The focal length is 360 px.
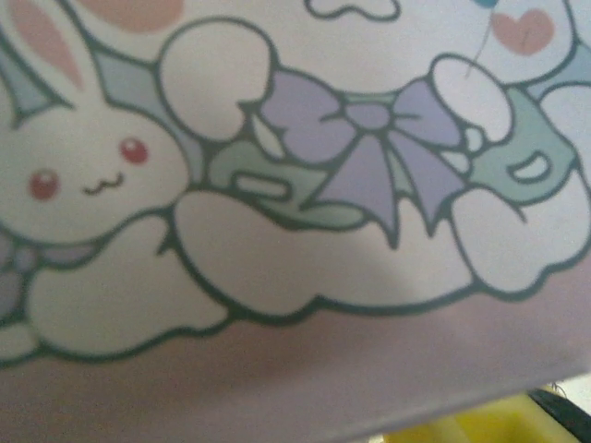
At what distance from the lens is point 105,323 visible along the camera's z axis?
1.48 inches

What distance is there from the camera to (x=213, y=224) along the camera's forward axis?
41 mm

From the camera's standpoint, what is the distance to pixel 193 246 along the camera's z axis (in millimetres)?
40

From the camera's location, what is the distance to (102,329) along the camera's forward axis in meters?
0.037

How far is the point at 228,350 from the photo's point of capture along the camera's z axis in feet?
0.129
